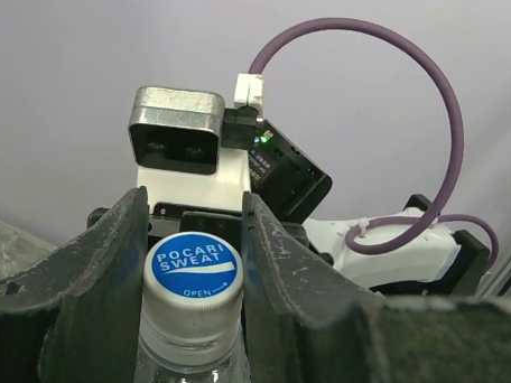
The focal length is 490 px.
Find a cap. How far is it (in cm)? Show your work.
Location: (191, 264)
Edges: (187, 365), (196, 232)
Size in pixels = sqrt((196 - 187)**2 + (365 - 232)**2) = 133 px
Actual size ~ 3.8 cm
Distance = focal length * actual size / size in pixels = 490 * 3.8 / 133 = 14.0 cm
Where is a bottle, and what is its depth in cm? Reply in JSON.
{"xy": [191, 372], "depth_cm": 14.2}
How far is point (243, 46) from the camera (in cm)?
75.7
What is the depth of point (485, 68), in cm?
69.7
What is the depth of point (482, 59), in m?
0.693
